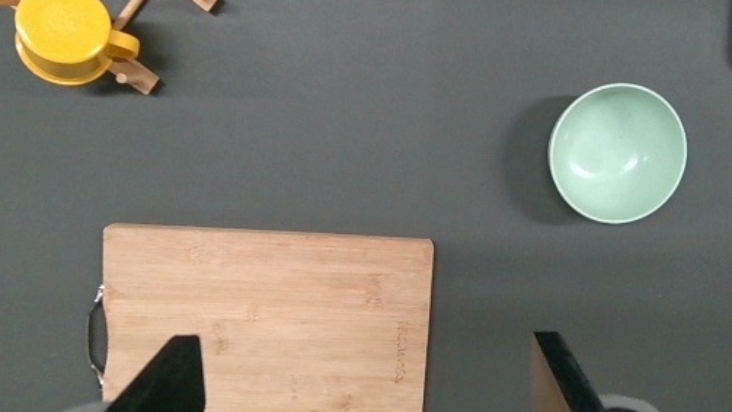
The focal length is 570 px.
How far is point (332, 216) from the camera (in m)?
0.585
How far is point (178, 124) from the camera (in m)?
0.567
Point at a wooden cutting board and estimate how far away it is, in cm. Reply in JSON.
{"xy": [310, 323], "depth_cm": 58.1}
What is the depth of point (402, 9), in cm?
57.0
